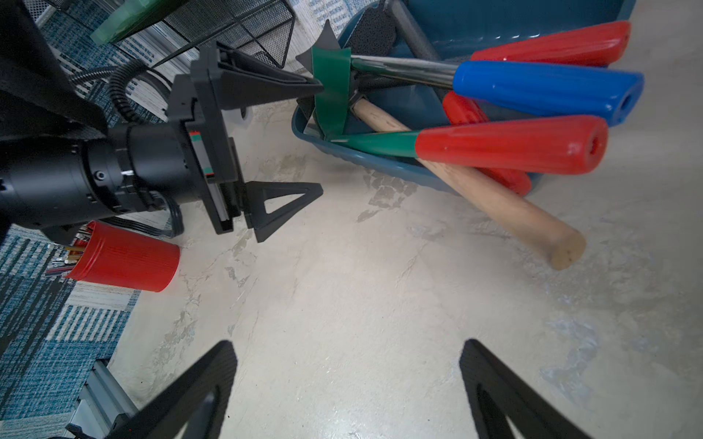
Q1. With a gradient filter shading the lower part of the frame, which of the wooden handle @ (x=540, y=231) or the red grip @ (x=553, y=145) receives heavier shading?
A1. the wooden handle

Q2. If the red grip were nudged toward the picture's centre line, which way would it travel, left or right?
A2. left

